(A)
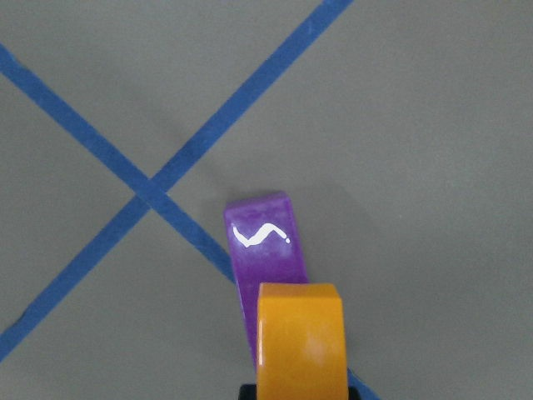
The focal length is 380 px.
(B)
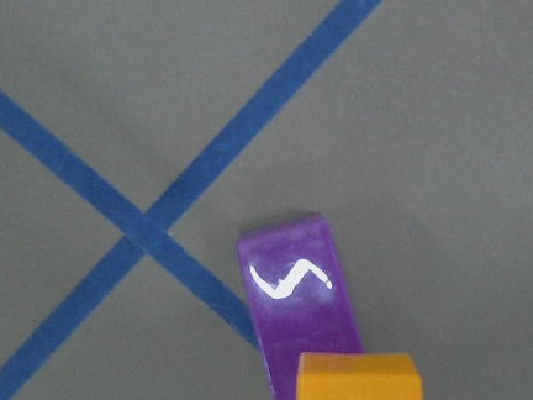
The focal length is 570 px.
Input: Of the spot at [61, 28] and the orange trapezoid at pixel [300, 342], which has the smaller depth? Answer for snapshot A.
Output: The nearer one is the orange trapezoid at pixel [300, 342].
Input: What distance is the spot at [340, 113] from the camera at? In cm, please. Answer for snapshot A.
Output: It's 18.6 cm away.
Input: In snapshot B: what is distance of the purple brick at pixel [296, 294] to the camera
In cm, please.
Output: Maybe 17.8 cm.
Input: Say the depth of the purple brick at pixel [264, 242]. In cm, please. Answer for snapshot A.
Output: 16.9 cm or so.
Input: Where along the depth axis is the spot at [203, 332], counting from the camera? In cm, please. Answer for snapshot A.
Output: Depth: 20.1 cm.
